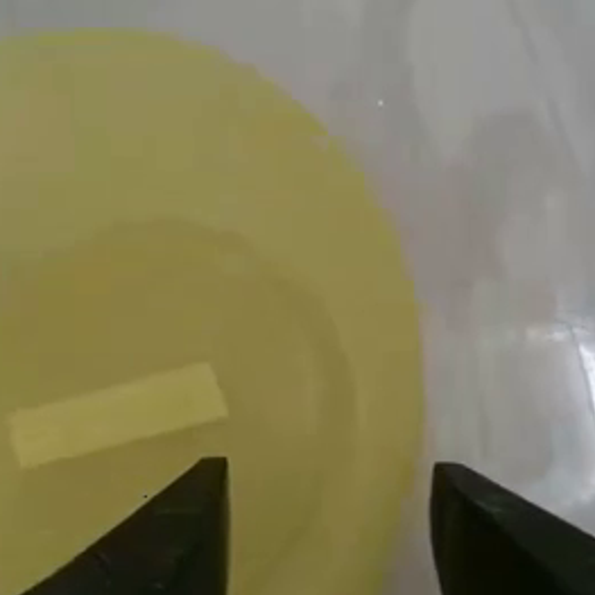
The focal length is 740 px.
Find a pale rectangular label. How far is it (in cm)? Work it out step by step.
Pixel: (118, 415)
Opposite edges: (13, 442), (221, 388)
Apparent size = sqrt((221 - 13)^2 + (442 - 388)^2) = 215 px
Physical size: about 4.7 cm
Depth = focal length * physical size / apparent size = 740 * 4.7 / 215 = 16.2 cm
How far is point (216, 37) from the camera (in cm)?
16.9
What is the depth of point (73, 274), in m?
0.163
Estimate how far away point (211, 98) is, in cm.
16.6
